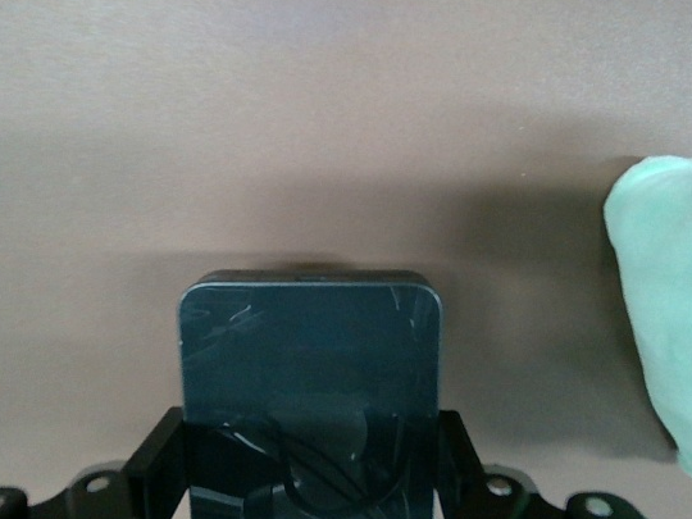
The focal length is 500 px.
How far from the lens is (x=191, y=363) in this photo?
13.7cm

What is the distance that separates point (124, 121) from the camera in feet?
0.55

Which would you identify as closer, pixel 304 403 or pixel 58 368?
pixel 304 403

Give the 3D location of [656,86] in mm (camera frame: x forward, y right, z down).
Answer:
(172, 110, -61)

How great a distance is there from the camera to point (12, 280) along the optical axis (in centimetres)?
17.9

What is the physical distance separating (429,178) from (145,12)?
10.9 cm

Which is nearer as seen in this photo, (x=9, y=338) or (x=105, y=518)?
(x=105, y=518)

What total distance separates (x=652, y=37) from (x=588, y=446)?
162mm

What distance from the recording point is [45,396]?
192mm

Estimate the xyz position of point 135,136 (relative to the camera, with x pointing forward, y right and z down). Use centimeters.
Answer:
(16.8, -7.2, -4.2)

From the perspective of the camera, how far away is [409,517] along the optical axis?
0.474 ft

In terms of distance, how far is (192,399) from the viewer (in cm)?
13.8

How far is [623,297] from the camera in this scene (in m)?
0.19

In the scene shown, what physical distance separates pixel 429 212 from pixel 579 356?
0.09m

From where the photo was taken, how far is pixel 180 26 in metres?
0.16

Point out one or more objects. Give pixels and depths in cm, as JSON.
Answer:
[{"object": "black phone", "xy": [309, 363], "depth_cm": 13.7}]

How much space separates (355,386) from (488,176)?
90mm

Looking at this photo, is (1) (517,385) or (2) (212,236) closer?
(2) (212,236)
